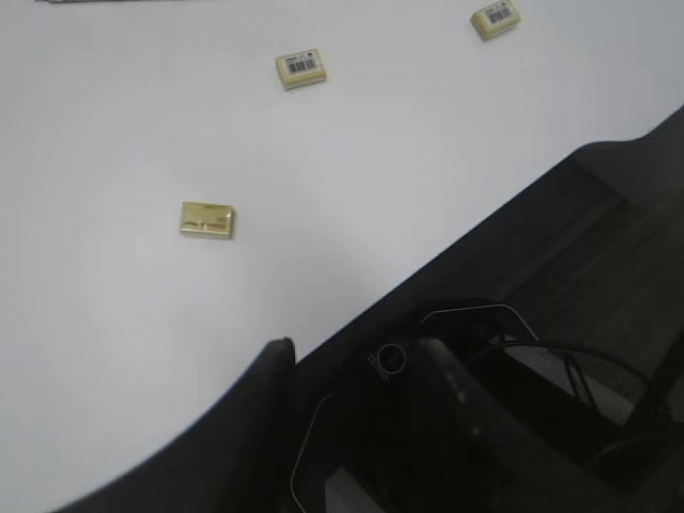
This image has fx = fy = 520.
[request] How far is the spot at pixel (x=273, y=113) from where the picture was taken?
1: 80.2 cm
2: 17.1 cm
3: 7.9 cm
4: 37.0 cm
[reply] 4
[request] Depth check: which is nearer the camera, the spot at pixel (x=302, y=82) or the spot at pixel (x=398, y=333)?
1: the spot at pixel (x=398, y=333)
2: the spot at pixel (x=302, y=82)
[reply] 2
[request] Range to the spot at pixel (x=561, y=232)?
1: 107.0 cm
2: 242.2 cm
3: 71.1 cm
4: 161.0 cm
[reply] 1
[request] If you measured straight from the spot at pixel (x=398, y=333) to the spot at pixel (x=561, y=232) with a ruler, what would you get?
1: 39.8 cm
2: 21.7 cm
[reply] 1
